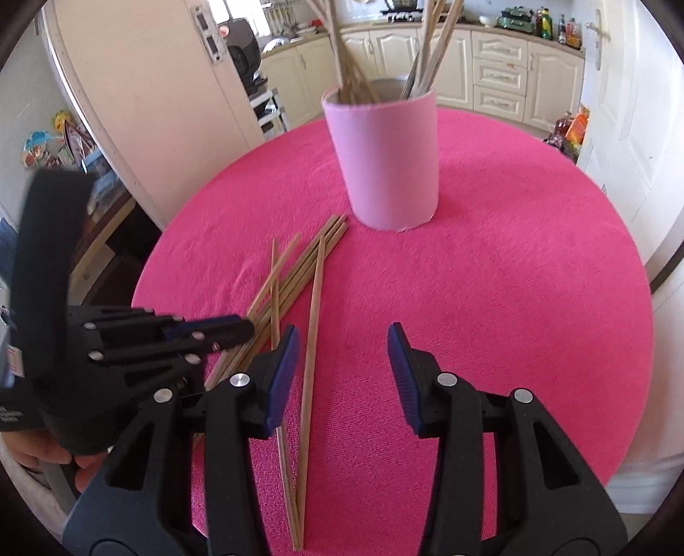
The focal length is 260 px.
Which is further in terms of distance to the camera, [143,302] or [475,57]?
[475,57]

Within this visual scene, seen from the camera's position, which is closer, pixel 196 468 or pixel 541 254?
pixel 196 468

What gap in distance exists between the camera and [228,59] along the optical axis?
1.180ft

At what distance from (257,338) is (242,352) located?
0.015 m

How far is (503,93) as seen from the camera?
52.82 inches

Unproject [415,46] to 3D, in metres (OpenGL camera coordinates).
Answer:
(0.544, 1.638, -1.438)

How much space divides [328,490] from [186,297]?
8.41 inches

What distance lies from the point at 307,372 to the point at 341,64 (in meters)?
0.224

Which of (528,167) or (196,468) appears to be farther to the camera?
(528,167)

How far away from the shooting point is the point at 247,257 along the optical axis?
0.243 meters

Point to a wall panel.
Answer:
[141, 99]

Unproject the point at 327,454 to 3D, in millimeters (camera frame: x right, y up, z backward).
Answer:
(-9, -114, -129)

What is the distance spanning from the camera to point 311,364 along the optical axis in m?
0.164

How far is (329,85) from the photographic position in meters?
1.994

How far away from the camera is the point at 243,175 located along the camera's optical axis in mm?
348

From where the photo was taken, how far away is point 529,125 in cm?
139.5

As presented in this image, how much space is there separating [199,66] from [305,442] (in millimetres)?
550

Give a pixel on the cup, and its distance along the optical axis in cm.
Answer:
(387, 158), 16.3 cm

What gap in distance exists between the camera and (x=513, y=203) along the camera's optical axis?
0.686ft
